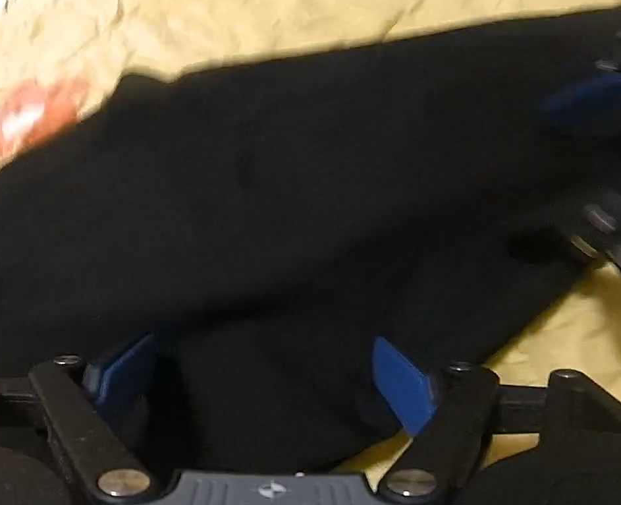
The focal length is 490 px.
Input: Is the camera closer to the surface at (452, 323) than to the surface at (569, 412)?
Output: no
Input: depth from camera for the surface at (34, 335)
Output: 157 mm
Input: Depth check: which is nearer the camera, the surface at (18, 111) or the surface at (193, 169)?
Output: the surface at (193, 169)
Input: What's the straight distance from the surface at (569, 412) over to the surface at (452, 323)?
Output: 88 mm
